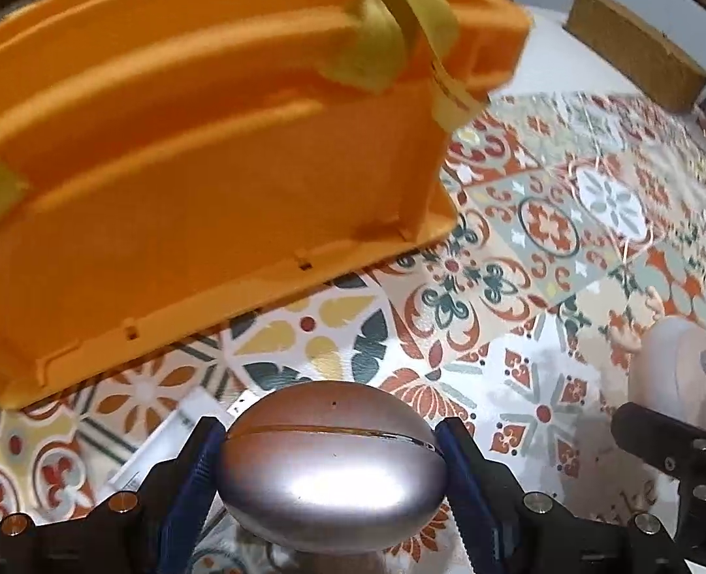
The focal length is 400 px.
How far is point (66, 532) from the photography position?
0.056 meters

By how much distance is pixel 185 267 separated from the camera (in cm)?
16.8

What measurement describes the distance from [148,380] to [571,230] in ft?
0.962

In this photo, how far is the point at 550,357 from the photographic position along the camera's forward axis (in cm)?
21.1

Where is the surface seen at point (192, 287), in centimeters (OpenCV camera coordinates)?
(-7.8, -0.1, 18.5)

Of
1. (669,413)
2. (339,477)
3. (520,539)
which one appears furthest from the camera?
(669,413)

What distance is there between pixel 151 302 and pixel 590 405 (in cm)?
24.4

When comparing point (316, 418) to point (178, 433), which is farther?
point (178, 433)

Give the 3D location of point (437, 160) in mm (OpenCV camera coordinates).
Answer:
(37, -56, 170)

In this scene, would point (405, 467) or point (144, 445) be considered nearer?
point (405, 467)

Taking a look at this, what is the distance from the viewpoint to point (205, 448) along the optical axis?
0.091 meters

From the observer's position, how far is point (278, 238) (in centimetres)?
18.6

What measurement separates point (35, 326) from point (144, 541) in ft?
0.444

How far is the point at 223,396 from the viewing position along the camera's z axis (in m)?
0.183

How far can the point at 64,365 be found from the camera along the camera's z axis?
164 millimetres

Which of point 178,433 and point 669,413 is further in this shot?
point 178,433

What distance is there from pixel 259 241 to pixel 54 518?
0.591ft

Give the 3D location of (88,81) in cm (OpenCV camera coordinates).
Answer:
(-6.5, -5.4, 7.5)

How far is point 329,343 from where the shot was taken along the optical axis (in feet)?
0.666

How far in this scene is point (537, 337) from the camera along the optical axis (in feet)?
0.710

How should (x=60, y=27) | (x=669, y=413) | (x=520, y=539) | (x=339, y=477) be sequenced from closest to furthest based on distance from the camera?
(x=520, y=539), (x=339, y=477), (x=669, y=413), (x=60, y=27)

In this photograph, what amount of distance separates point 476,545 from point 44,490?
0.207m
